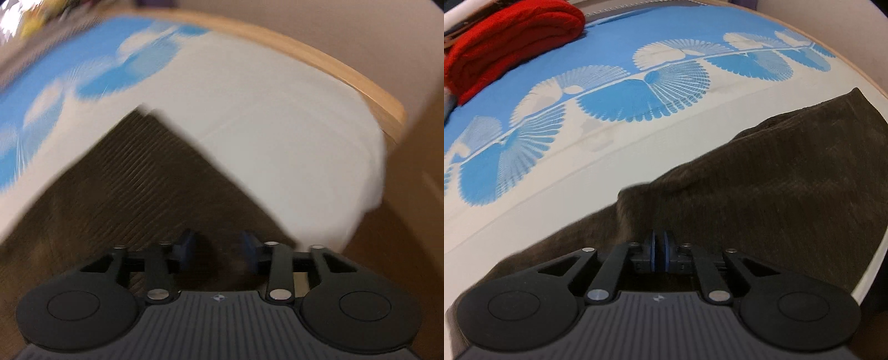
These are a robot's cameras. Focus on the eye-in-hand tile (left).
the pants at <133, 171>/pixel <62, 141> closer to camera:
The pants at <133, 171>.
pixel <317, 191>/pixel <120, 275> closer to camera:
Pixel <120, 275>.
pixel <305, 172>/pixel <107, 224> closer to camera:
Pixel <107, 224>.
pixel <163, 309>/pixel <251, 127> closer to camera:
Pixel <163, 309>.
the pants at <133, 171> ↔ pixel <107, 224> distance:
5.9 cm.
distance pixel <120, 275> to pixel <317, 191>:
18.0 cm.
pixel <251, 127> / pixel <163, 309> distance:
21.3 cm.
